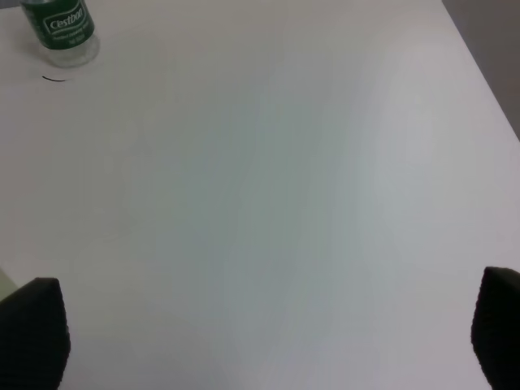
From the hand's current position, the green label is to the left.
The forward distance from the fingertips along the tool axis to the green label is 38.3 centimeters.
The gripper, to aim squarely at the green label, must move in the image up.
